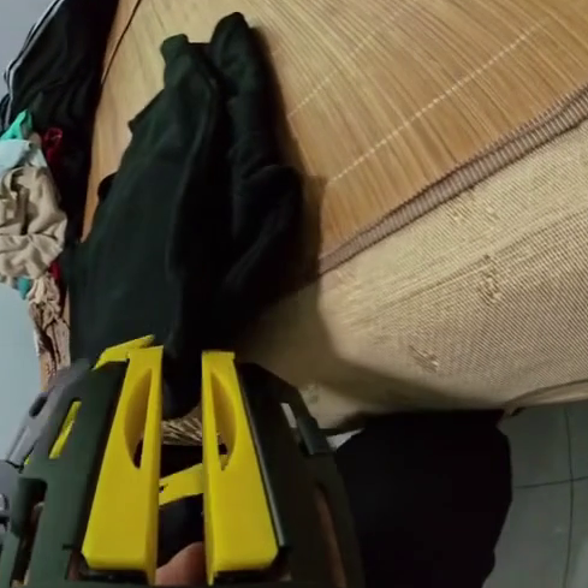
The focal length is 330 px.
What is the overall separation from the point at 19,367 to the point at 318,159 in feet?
7.384

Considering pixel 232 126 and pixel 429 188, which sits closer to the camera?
pixel 429 188

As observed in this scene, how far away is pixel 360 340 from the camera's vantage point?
19.4cm

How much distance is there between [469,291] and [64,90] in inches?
38.55

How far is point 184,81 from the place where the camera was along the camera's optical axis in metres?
0.264

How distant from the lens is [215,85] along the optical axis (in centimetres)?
24.5

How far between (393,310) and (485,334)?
4.8 cm

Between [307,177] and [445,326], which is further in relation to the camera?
[307,177]

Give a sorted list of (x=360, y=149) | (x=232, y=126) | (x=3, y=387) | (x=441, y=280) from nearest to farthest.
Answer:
(x=441, y=280)
(x=360, y=149)
(x=232, y=126)
(x=3, y=387)

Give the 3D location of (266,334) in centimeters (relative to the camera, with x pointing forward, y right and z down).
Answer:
(23.7, -1.9, 2.8)

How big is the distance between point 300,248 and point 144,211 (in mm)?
212

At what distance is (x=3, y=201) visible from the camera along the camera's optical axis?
62.2cm

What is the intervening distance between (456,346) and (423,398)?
0.050m

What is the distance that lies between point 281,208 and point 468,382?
0.477 feet

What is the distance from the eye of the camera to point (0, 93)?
65.54 inches

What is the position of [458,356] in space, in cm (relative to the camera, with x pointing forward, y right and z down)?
(16.8, 8.7, 2.8)

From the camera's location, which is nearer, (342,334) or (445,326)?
(445,326)

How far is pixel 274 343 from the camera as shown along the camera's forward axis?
0.233m

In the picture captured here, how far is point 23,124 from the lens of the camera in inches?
25.16

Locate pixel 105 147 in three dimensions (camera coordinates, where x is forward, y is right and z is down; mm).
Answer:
(624, -378, -340)

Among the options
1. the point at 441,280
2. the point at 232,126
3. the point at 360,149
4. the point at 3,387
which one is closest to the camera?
the point at 441,280

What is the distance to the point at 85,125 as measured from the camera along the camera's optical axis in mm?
706

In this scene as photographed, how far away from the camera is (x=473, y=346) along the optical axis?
0.524 ft
